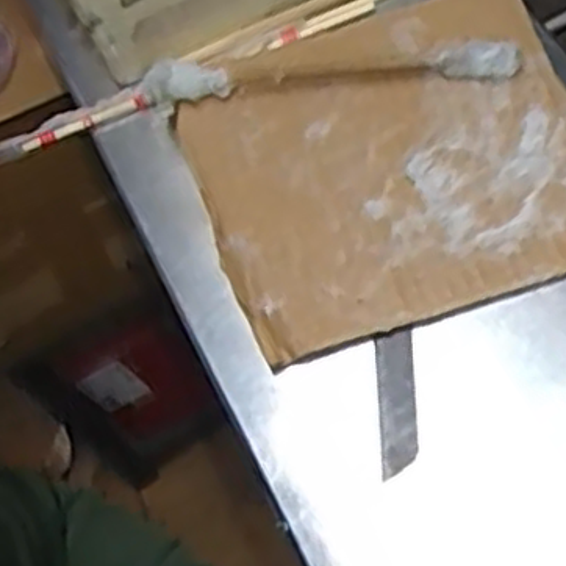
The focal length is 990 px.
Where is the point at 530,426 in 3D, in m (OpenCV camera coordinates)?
(0.106, 0.061, 0.424)

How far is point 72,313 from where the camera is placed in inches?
34.31

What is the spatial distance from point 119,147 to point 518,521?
0.902 ft

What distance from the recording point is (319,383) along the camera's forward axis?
0.449 meters

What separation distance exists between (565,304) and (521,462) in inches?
2.87

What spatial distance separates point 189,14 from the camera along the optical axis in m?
0.517

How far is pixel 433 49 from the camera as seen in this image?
49.8 centimetres

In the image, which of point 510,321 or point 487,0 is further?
point 487,0

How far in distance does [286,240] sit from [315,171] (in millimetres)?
41

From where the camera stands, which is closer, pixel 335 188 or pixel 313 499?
pixel 313 499

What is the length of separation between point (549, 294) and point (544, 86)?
115mm

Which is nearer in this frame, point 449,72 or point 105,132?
point 449,72

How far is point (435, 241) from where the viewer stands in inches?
18.05

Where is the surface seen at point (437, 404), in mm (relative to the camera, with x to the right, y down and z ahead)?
(67, 52, 436)

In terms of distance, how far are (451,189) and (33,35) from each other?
34.0 cm

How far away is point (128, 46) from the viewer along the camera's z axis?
1.693ft

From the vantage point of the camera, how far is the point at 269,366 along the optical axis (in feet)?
1.482

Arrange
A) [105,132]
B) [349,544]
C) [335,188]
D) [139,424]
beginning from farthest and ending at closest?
[139,424] → [105,132] → [335,188] → [349,544]

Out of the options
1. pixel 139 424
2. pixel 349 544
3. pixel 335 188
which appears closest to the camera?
pixel 349 544

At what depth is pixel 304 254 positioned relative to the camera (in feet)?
1.535

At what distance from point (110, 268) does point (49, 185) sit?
127 millimetres

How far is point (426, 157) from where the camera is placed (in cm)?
47.7

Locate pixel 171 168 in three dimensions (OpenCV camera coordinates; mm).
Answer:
(-56, -59, 512)
